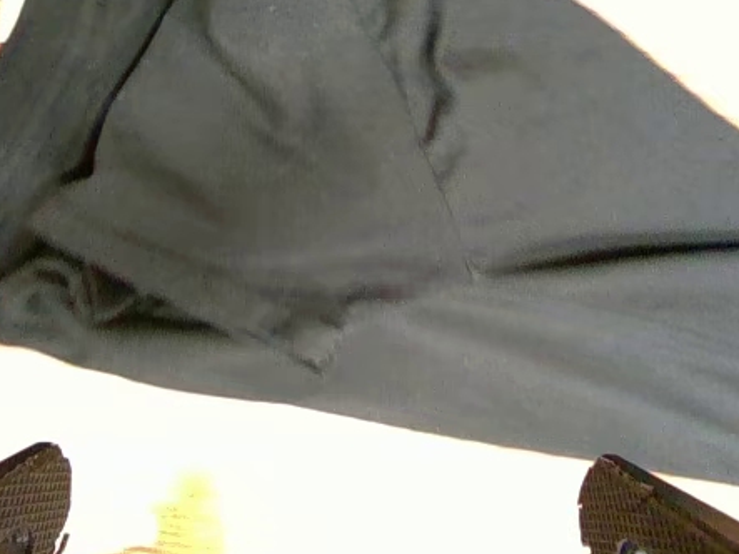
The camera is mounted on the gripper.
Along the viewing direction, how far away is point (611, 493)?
0.089 m

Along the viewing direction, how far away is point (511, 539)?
0.399 m

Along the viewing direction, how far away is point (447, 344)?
0.307 m

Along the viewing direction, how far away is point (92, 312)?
0.240 m

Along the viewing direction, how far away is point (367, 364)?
0.301 m

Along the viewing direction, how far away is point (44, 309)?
0.230 m

